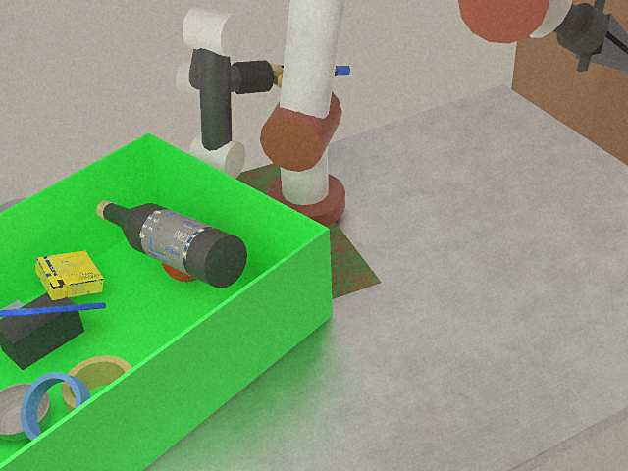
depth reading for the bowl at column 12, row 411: 1.19 m
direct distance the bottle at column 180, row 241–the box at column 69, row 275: 0.21 m
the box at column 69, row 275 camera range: 1.30 m
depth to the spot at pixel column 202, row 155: 1.41 m
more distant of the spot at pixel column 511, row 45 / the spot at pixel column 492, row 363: The spot at pixel column 511, row 45
